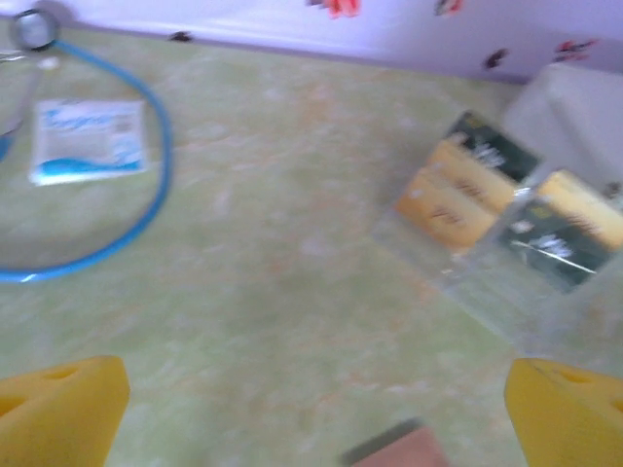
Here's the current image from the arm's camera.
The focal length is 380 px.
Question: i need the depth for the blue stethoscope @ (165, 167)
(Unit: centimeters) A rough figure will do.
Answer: approx. 38 cm

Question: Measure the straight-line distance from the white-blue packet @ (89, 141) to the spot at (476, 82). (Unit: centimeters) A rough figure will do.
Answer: approx. 56 cm

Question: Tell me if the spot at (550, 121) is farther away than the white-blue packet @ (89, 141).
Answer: yes

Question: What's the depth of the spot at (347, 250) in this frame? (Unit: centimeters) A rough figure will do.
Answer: approx. 39 cm

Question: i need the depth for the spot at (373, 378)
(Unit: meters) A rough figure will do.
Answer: approx. 0.33 m

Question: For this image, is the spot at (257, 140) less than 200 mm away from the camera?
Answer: no

